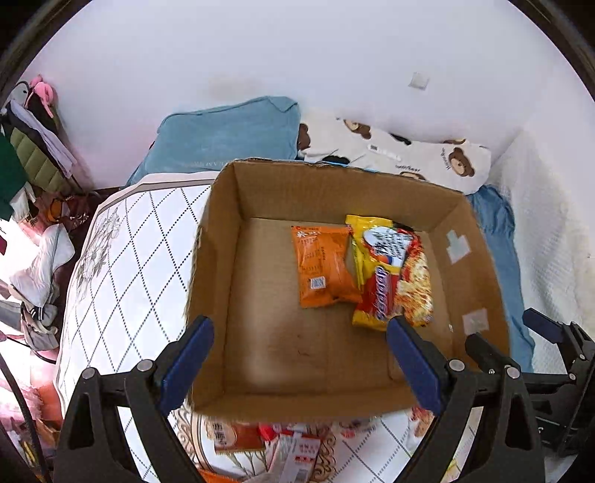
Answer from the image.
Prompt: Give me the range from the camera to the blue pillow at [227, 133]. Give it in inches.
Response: 35.4 in

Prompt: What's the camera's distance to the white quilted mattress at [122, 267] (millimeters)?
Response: 295 mm

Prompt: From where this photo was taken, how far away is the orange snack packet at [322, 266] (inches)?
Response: 11.2 in

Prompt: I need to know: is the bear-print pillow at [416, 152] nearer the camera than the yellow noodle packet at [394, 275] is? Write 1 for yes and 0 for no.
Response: 0

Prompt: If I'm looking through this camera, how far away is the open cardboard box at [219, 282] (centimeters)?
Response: 24.0 cm

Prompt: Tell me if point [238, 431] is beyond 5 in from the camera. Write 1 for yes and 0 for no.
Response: 1

